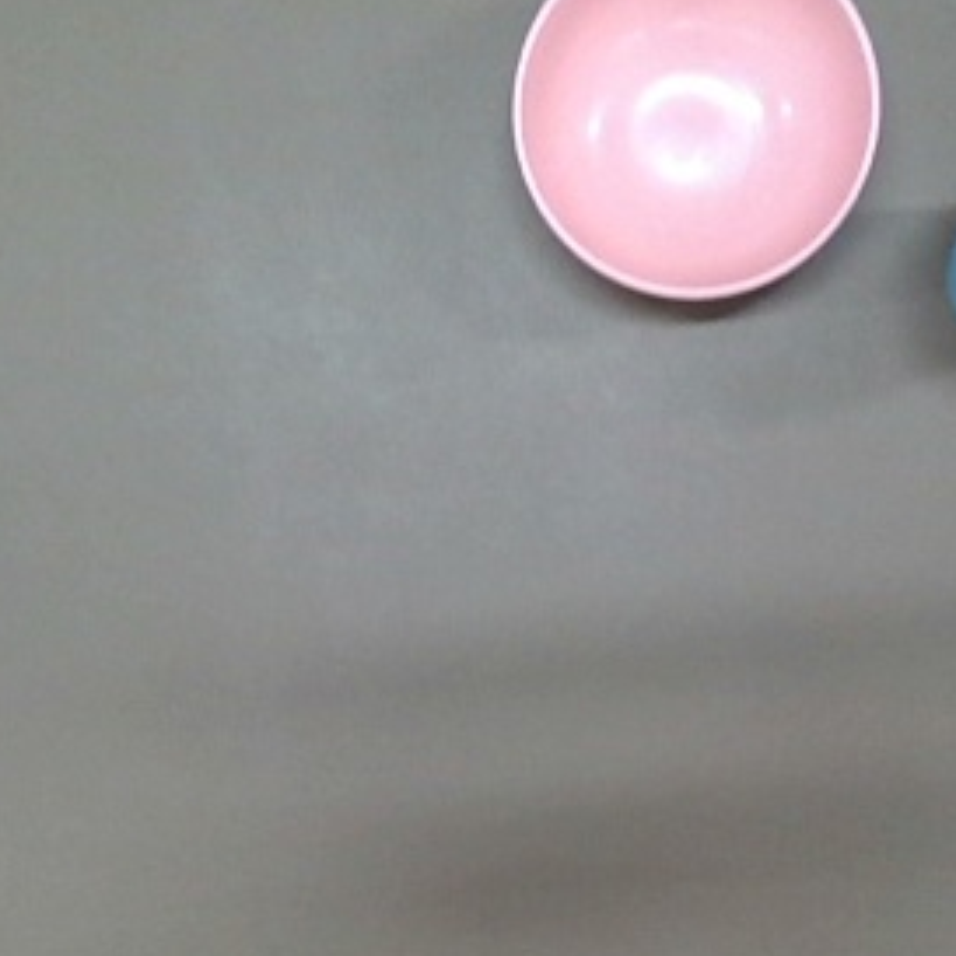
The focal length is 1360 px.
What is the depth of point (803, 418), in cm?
56.6
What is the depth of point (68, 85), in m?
0.557
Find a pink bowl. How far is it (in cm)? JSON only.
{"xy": [695, 110], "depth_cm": 53.8}
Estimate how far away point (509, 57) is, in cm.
55.0
